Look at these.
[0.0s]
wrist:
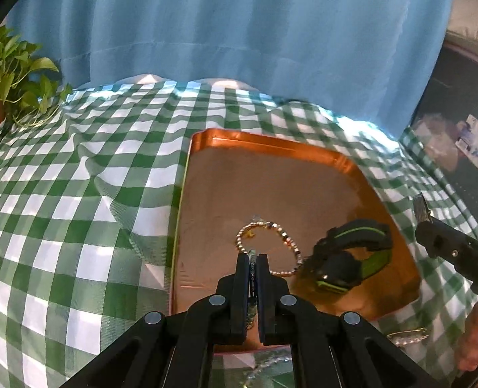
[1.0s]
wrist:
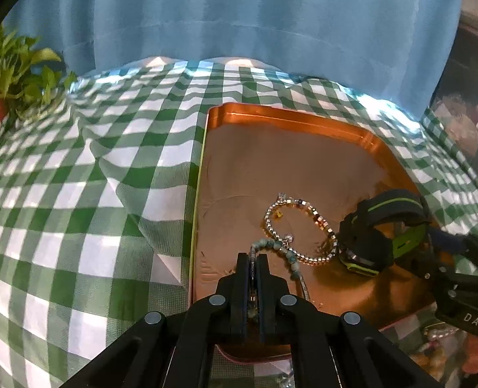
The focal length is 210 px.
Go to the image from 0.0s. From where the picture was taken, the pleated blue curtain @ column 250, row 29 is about 35 centimetres away.
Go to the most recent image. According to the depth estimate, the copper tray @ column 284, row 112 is 25 centimetres from the camera.
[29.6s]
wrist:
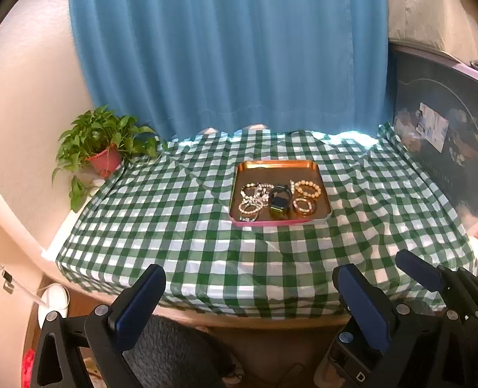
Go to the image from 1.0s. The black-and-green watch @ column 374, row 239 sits 12 centimetres from the camera.
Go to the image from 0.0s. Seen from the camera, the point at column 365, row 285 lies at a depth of 16 centimetres.
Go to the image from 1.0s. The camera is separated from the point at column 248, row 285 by 9 centimetres.
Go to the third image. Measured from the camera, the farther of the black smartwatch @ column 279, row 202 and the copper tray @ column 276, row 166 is the copper tray.
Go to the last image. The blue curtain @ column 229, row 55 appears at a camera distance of 62 centimetres.
